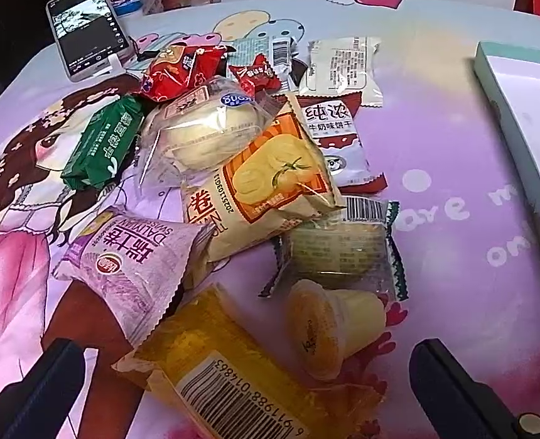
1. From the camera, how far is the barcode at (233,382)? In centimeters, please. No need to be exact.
The barcode at (233,382) sits about 14 cm away.
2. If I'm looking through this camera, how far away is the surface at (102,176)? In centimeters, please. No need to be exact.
Roughly 25 cm from the viewpoint.
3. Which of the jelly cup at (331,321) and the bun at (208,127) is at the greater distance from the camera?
The bun, by depth.
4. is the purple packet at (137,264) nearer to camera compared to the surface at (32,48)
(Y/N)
Y.
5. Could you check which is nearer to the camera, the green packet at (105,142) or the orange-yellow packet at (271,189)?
Going with the orange-yellow packet.
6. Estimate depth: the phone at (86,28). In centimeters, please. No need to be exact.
I'd estimate 38 cm.
